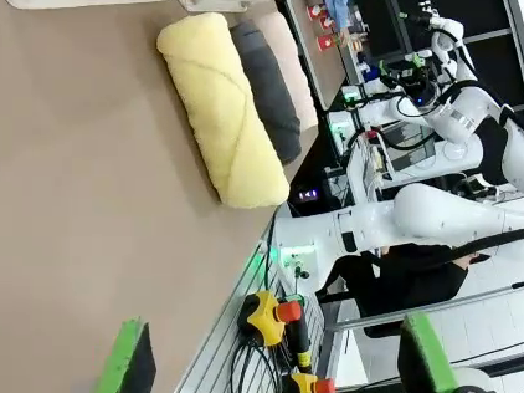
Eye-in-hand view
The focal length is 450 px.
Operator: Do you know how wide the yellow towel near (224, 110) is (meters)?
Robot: 0.072 meters
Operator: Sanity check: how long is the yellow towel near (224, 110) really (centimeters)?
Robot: 21.6 centimeters
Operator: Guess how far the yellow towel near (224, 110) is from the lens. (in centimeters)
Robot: 45.6 centimeters
